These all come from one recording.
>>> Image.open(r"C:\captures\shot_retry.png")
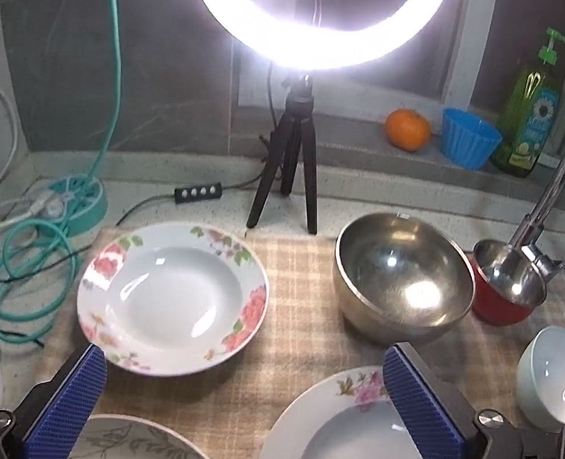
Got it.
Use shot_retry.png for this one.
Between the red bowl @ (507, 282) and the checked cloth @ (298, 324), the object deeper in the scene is the red bowl.
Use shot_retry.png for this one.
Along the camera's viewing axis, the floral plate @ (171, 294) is 13.2 inches out.
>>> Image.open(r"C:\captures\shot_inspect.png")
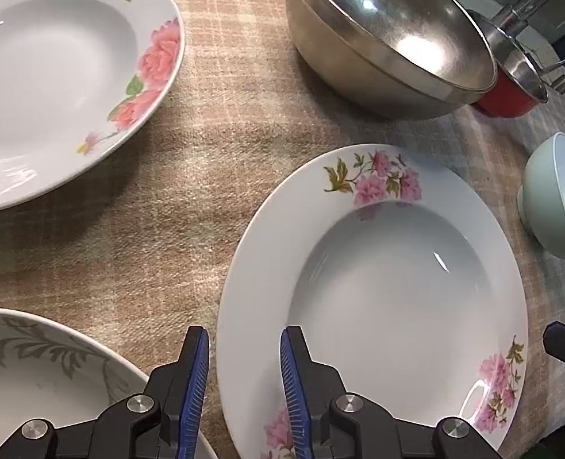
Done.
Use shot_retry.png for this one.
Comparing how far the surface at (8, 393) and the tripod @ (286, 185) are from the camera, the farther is the tripod @ (286, 185).
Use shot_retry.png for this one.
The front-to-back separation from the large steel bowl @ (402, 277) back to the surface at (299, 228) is 5.2 inches.
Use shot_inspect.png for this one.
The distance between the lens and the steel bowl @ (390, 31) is 8.7 inches.
